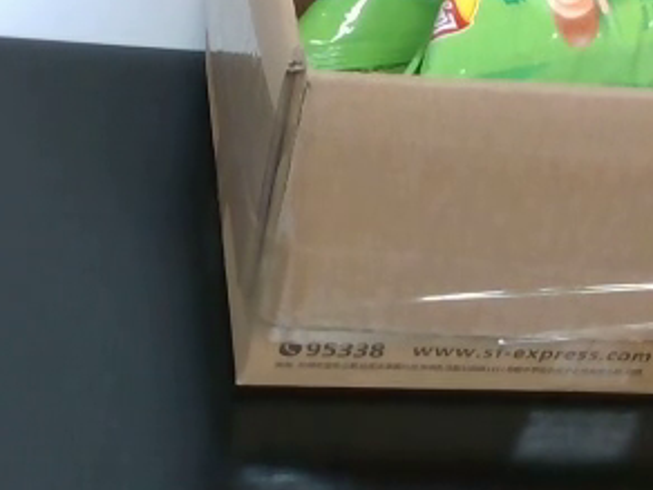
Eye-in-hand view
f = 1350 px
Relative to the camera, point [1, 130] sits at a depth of 61 centimeters.
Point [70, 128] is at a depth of 62 centimeters.
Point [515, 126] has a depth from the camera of 43 centimeters.
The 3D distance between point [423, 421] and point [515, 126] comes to 14 centimeters.
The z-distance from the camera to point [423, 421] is 52 centimeters.
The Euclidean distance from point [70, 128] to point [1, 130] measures 3 centimeters.
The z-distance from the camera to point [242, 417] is 51 centimeters.
